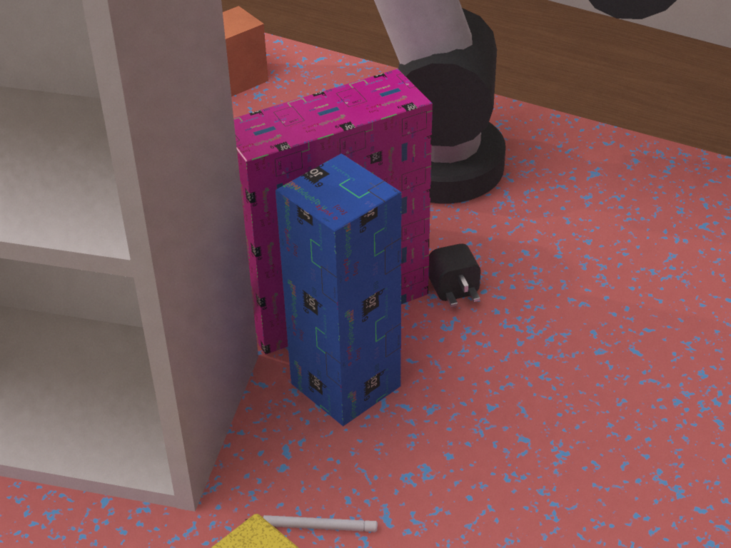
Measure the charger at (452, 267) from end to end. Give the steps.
Real size ≈ 4.9 cm
Opposite edges: (448, 246), (460, 298)
Size in pixels = √((460 - 448)² + (298 - 246)²) = 53 px
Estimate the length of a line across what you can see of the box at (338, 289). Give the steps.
Real size ≈ 9.6 cm
Opposite edges: (284, 294), (401, 285)
Size in pixels = √((401 - 284)² + (294 - 285)²) = 117 px
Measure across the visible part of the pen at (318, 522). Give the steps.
Real size ≈ 8.7 cm
Opposite edges: (266, 520), (376, 526)
Size in pixels = √((376 - 266)² + (526 - 520)²) = 110 px
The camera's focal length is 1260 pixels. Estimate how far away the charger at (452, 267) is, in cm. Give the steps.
Depth = focal length · real size / size in pixels = 1260 · 4.9 / 53 = 116.5 cm
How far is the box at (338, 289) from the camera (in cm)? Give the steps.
Depth = focal length · real size / size in pixels = 1260 · 9.6 / 117 = 103.4 cm
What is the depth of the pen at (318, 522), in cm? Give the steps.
Depth = focal length · real size / size in pixels = 1260 · 8.7 / 110 = 99.7 cm
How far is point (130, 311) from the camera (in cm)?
113.2
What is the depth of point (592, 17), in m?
3.326
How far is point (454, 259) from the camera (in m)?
1.168
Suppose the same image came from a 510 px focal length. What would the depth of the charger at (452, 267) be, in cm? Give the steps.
Depth = focal length · real size / size in pixels = 510 · 4.9 / 53 = 47.2 cm
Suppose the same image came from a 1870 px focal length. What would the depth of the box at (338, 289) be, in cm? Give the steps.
Depth = focal length · real size / size in pixels = 1870 · 9.6 / 117 = 153.4 cm
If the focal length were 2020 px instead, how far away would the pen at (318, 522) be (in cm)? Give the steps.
Depth = focal length · real size / size in pixels = 2020 · 8.7 / 110 = 159.8 cm
